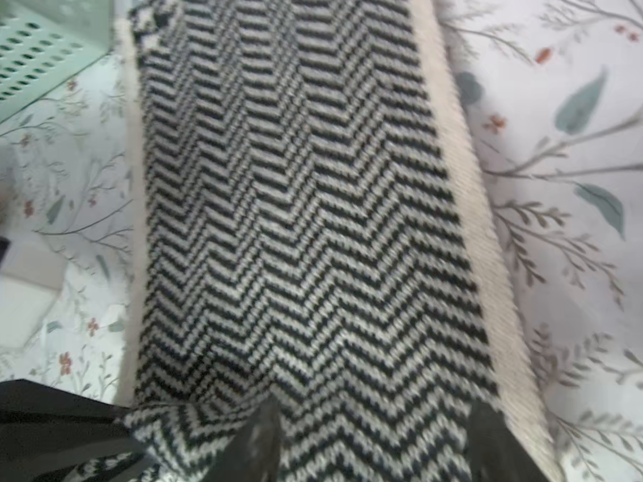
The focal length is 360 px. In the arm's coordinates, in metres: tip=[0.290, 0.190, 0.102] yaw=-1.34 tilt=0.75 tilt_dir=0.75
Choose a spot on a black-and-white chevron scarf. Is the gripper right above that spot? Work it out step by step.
Black-and-white chevron scarf: pixel (313, 293)
Going straight down, the gripper lands at: (445, 368)
Gap right in the picture ≈ -0.072 m
Gap up in the picture ≈ 0.030 m
Picture right, in the arm's axes = (cos(yaw), sin(yaw)) = (cos(-1.34), sin(-1.34)) = (0.229, -0.973)
Picture up, in the arm's axes = (-sin(yaw), cos(yaw)) = (0.973, 0.229)
Move = gap right · picture right + gap up · picture up = -0.072 · (0.229, -0.973) + 0.030 · (0.973, 0.229) = (0.013, 0.077) m
New position = tip + move = (0.290, 0.190) + (0.013, 0.077) = (0.303, 0.267) m
Distance to move = √(0.013² + 0.077²) = 0.078 m
Lined up (within 0.02 m)? 0.078 ≥ 0.02, so no
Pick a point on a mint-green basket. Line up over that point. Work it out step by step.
Mint-green basket: pixel (38, 31)
Going straight down, the gripper lands at: (445, 368)
Gap right in the picture ≈ -0.325 m
Gap up in the picture ≈ 0.225 m
Picture right, in the arm's axes = (cos(yaw), sin(yaw)) = (cos(-1.34), sin(-1.34)) = (0.229, -0.973)
Picture up, in the arm's axes = (-sin(yaw), cos(yaw)) = (0.973, 0.229)
Move = gap right · picture right + gap up · picture up = -0.325 · (0.229, -0.973) + 0.225 · (0.973, 0.229) = (0.145, 0.368) m
New position = tip + move = (0.290, 0.190) + (0.145, 0.368) = (0.435, 0.558) m
Distance to move = √(0.145² + 0.368²) = 0.396 m
Lined up before moving (within 0.02 m)? 0.396 ≥ 0.02, so no
